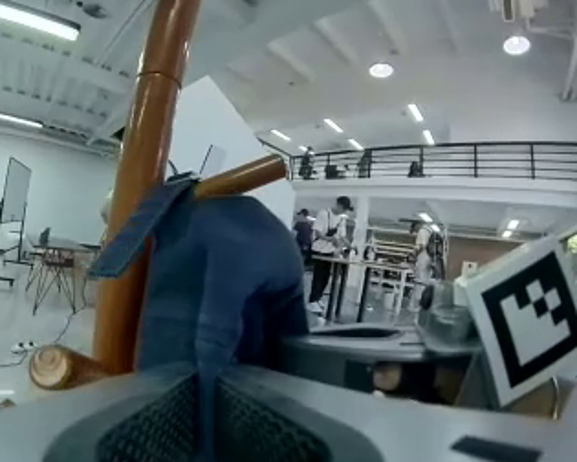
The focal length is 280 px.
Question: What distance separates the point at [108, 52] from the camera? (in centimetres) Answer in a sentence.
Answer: The point at [108, 52] sits 222.0 cm from the camera.

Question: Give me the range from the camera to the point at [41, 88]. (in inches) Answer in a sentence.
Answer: The distance between the lens and the point at [41, 88] is 107.5 in.

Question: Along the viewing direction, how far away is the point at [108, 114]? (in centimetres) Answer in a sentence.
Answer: The point at [108, 114] has a depth from the camera of 375.7 cm.

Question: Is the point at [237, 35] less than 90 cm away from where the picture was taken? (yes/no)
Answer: No.

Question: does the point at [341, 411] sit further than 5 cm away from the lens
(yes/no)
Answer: Yes.

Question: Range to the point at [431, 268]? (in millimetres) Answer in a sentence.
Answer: Looking through the camera, the point at [431, 268] is about 4989 mm away.

